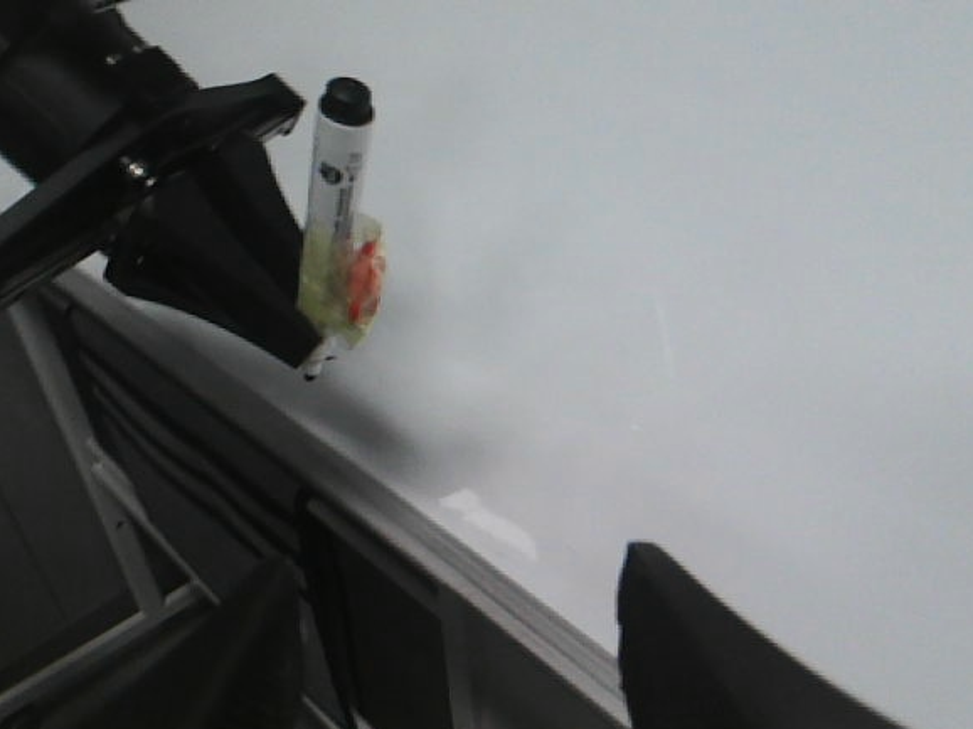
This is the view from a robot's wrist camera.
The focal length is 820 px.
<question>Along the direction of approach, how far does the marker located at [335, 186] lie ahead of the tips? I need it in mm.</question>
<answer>That'd be 150 mm.</answer>
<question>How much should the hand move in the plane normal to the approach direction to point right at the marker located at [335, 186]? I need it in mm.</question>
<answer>Move the gripper 35 mm left and 41 mm up.</answer>
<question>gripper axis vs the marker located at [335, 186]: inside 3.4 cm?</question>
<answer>No</answer>
